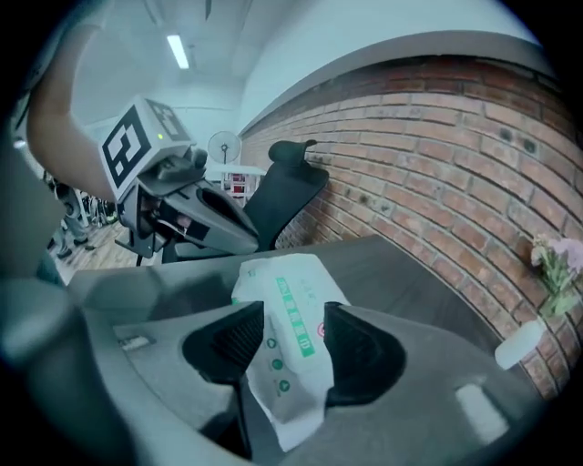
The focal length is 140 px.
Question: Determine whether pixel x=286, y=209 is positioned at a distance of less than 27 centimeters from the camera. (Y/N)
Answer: N.

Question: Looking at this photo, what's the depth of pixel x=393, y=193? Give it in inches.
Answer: I'd say 15.6 inches.

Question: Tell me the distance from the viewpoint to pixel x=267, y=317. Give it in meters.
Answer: Depth: 0.114 meters.

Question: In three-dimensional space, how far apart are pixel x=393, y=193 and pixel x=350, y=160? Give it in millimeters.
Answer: I'd say 251 millimeters.

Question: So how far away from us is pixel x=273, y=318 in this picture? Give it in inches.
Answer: I'd say 4.5 inches.

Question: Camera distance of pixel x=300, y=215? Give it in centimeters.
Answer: It's about 93.6 centimeters away.

